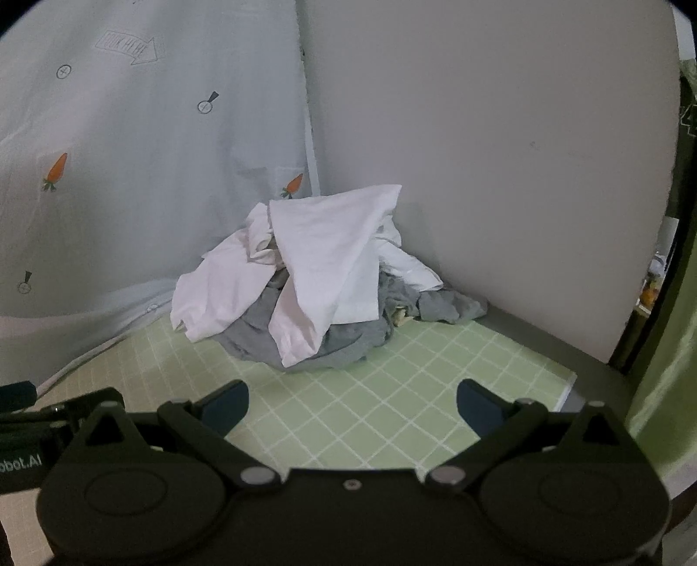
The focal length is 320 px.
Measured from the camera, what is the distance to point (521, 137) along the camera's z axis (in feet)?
1.150

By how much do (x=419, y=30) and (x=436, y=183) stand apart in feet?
0.850

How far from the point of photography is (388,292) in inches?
19.65

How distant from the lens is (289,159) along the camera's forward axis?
25.25 inches

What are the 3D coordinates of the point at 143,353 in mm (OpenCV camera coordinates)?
(-402, 96, 519)

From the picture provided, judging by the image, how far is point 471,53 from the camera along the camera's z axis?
327mm

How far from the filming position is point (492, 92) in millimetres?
342

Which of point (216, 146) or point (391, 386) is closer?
point (391, 386)

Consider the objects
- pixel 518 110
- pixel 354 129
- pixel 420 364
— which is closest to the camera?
pixel 518 110

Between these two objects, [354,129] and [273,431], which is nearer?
[273,431]

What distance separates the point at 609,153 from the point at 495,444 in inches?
15.60

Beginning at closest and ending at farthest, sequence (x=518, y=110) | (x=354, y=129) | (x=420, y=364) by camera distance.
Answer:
(x=518, y=110) → (x=420, y=364) → (x=354, y=129)

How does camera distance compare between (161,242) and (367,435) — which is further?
(161,242)

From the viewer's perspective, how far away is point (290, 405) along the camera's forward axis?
1.384 feet

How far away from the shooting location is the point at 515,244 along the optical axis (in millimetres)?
445

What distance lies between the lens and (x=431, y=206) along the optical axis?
535 mm

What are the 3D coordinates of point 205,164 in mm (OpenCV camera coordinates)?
(-284, -261, 531)

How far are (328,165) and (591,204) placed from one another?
53.8 cm

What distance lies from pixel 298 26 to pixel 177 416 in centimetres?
73.7

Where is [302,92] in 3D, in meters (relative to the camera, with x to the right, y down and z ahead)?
(-0.113, -0.443, 0.581)

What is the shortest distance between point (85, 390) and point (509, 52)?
86.8cm

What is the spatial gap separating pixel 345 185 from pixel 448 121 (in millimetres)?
296

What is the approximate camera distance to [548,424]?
74 mm
